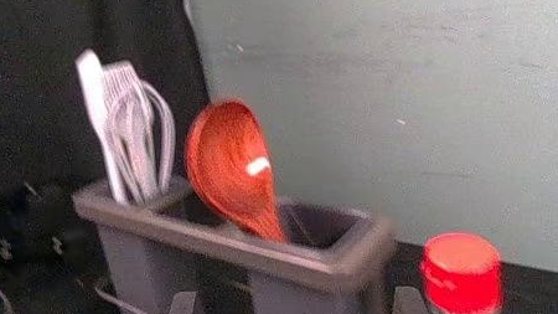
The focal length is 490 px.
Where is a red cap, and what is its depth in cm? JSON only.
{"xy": [459, 267], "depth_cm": 20.0}
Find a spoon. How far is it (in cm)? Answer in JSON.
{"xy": [228, 166], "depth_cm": 27.7}
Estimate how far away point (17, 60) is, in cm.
84.7
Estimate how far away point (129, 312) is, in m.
0.382
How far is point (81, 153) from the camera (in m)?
0.948
